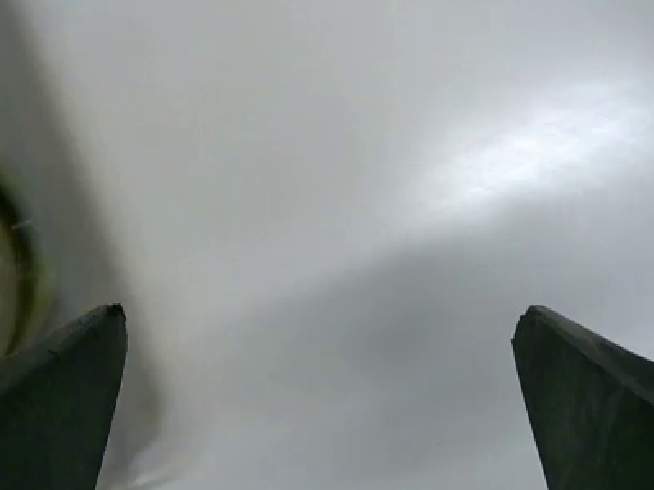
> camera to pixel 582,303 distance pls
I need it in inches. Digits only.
13.7
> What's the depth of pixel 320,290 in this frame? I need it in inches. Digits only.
15.3
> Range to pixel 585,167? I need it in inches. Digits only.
13.6
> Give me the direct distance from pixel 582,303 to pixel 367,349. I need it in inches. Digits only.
4.8
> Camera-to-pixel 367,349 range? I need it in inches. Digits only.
15.0
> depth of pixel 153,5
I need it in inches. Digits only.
16.0
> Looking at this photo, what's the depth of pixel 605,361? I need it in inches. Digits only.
4.1
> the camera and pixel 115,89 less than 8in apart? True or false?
false
